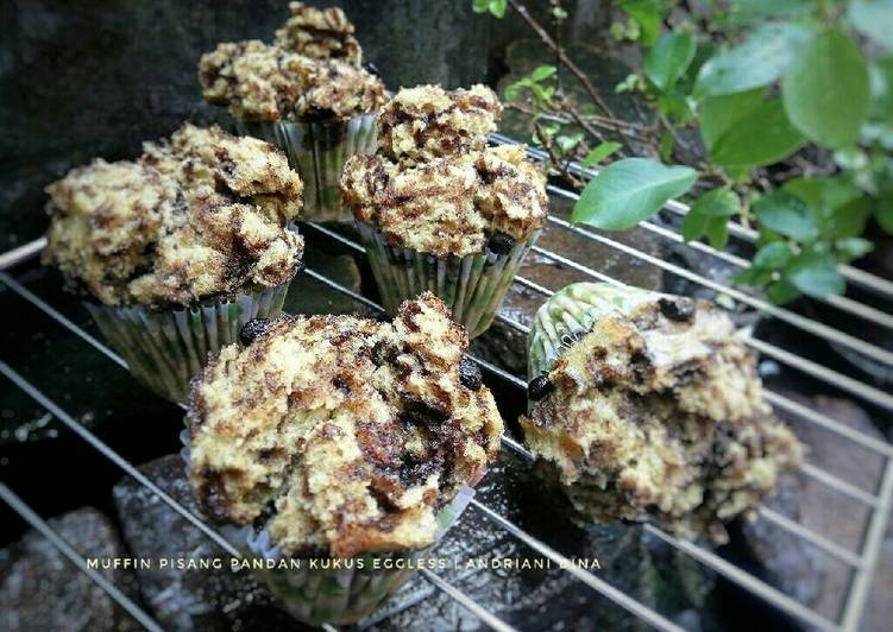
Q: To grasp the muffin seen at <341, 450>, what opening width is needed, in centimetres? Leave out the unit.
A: 6.8
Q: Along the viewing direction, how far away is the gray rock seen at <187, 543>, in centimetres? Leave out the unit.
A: 32.1
